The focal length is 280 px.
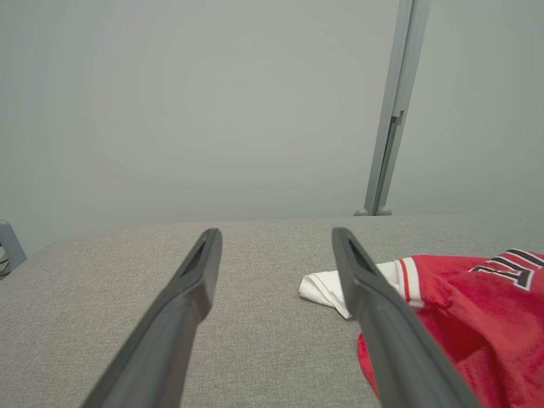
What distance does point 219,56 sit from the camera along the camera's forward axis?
596mm

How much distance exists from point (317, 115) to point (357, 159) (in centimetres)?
15.6

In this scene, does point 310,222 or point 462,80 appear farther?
point 462,80

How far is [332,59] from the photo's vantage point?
0.61 m

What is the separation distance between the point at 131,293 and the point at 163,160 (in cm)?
44.9

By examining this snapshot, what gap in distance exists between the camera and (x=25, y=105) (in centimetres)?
60.6

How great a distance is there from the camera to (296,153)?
692 millimetres

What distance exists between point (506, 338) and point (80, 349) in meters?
0.33

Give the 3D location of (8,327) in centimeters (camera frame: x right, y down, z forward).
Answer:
(-25.5, 12.0, 26.1)

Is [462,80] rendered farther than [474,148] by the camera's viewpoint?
No

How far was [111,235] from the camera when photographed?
1.372 feet

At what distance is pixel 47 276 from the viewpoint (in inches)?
13.13

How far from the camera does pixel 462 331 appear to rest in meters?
0.20

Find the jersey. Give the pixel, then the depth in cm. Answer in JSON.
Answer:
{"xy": [516, 317], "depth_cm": 18.3}

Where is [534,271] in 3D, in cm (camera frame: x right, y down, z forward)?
(20.9, 5.4, 20.3)

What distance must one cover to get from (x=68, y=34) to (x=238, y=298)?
63.3 centimetres

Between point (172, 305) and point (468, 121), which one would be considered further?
point (468, 121)

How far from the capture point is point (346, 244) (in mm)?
92
